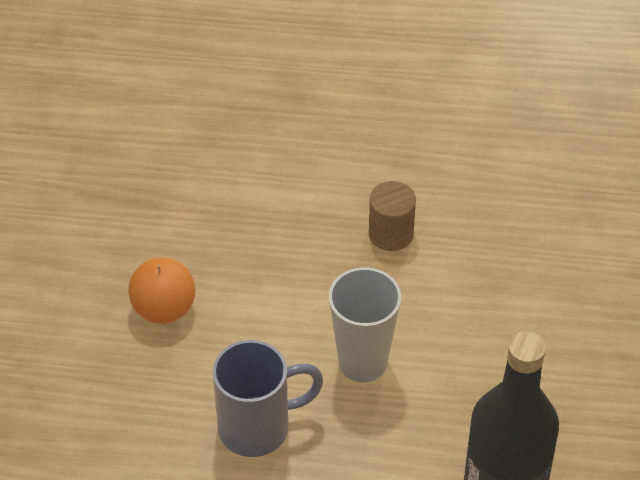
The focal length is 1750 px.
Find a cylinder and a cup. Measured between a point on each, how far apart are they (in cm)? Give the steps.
Cylinder: at (392, 215), depth ≈ 181.9 cm
Cup: at (364, 305), depth ≈ 174.6 cm
Offset in the image plane ≈ 9.6 cm
Depth offset = 181.9 - 174.6 = 7.3 cm
Total distance = sqrt(offset in the image plane^2 + depth offset^2) = sqrt(9.6^2 + 7.3^2) = 12.1 cm
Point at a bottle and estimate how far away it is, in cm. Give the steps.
Location: (514, 420)
Opposite edges: (477, 403), (556, 413)
Span in pixels = sqrt((556 - 477)^2 + (413 - 403)^2) = 80 px
Physical span ≈ 6.8 cm
Depth = focal length * physical span / span in pixels = 1750 * 6.8 / 80 = 148.8 cm
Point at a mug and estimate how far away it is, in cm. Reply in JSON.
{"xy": [253, 380], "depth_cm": 172.3}
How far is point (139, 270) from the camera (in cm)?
177.9
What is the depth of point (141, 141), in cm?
196.2
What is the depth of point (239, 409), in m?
1.643
